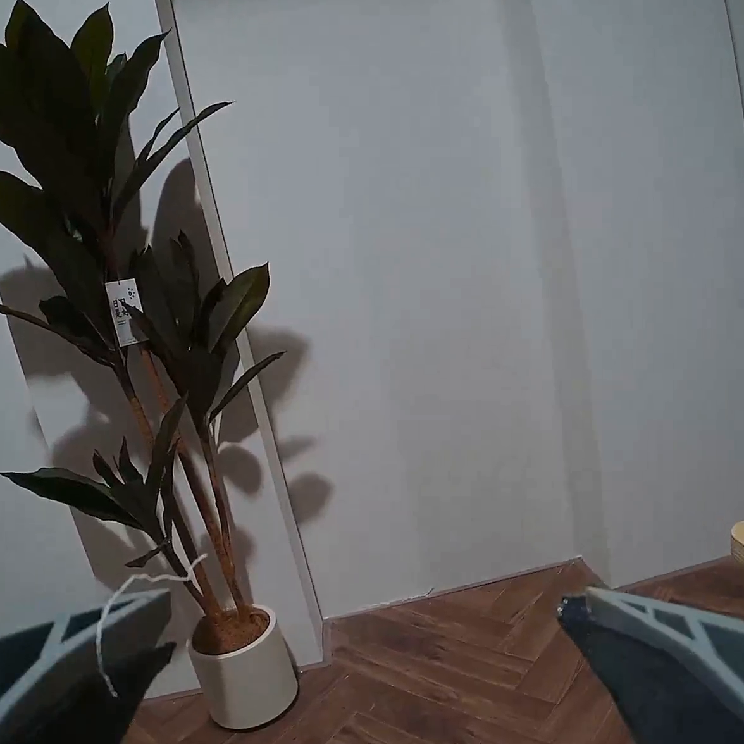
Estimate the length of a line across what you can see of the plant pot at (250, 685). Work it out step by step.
Actual size: about 21.4 cm
Edges: (202, 687), (290, 653)
Apparent size = sqrt((290 - 202)^2 + (687 - 653)^2) = 94 px
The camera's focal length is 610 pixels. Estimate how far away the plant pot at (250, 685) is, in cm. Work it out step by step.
Depth = focal length * actual size / apparent size = 610 * 21.4 / 94 = 138.9 cm
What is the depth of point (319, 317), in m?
1.57
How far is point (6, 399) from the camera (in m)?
1.52
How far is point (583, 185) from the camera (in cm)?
137.3
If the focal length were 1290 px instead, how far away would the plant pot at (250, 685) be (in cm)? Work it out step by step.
Depth = focal length * actual size / apparent size = 1290 * 21.4 / 94 = 293.7 cm
